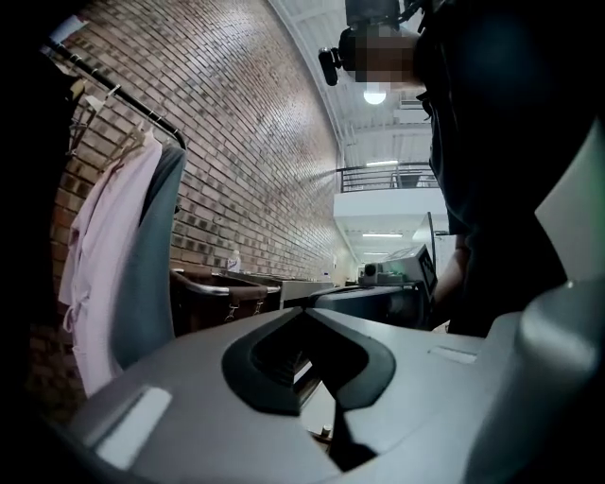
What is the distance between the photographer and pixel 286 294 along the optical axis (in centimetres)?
55.8

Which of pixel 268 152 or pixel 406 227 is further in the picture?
pixel 406 227

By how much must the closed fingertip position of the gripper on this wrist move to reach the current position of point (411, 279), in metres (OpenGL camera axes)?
(0.132, 0.004, -0.043)

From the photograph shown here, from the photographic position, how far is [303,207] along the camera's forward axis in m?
1.800

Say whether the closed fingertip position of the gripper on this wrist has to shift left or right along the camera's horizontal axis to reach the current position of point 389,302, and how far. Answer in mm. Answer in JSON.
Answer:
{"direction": "right", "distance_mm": 87}

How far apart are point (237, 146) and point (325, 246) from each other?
2.246 meters

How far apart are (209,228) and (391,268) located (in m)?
0.832

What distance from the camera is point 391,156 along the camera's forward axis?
13.627ft

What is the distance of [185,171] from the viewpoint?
556 mm

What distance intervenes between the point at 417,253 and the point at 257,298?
0.433 m

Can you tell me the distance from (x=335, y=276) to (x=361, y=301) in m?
3.628

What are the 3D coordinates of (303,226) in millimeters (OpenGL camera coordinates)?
(22, 181, -1809)

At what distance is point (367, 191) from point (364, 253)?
10.289 feet

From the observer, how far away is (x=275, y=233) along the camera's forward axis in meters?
1.271

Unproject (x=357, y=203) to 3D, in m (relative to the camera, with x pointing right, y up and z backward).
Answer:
(1.250, 0.831, -3.038)

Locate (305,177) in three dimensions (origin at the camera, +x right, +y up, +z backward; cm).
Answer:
(5.0, 86.7, -185.4)

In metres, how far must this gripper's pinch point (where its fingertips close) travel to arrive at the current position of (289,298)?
0.508

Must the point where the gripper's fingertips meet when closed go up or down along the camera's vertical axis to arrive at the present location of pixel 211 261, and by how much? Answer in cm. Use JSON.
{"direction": "down", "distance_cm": 6.3}

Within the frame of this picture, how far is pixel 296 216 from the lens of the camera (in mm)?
1628

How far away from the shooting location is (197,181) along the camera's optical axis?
618 millimetres

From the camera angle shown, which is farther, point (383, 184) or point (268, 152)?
point (383, 184)

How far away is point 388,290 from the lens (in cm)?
13.5

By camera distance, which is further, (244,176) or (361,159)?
(361,159)

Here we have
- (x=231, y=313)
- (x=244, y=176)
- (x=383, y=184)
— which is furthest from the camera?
(x=383, y=184)

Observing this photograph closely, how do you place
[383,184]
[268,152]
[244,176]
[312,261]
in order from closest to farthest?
1. [244,176]
2. [268,152]
3. [312,261]
4. [383,184]

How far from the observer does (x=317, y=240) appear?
227.0cm

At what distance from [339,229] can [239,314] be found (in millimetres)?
3842
